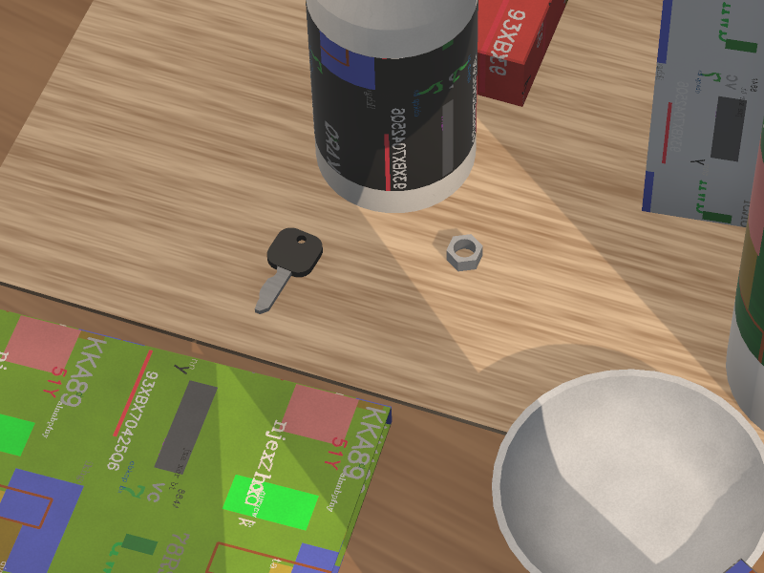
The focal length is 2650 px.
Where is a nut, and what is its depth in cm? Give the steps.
Position in the image: (464, 244)
Opposite edges: (446, 252), (482, 252)
Size in the image = 482 − 446 = 36 px
True size ≈ 1.4 cm
Distance from the camera = focal length × true size / size in the image = 2650 × 1.4 / 36 = 103.1 cm
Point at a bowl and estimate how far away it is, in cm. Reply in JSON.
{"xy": [630, 478], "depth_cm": 99.9}
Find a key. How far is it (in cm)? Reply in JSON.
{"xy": [288, 263], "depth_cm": 105.9}
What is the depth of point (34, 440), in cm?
100.8
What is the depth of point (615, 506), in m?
0.992
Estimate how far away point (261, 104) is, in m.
1.111
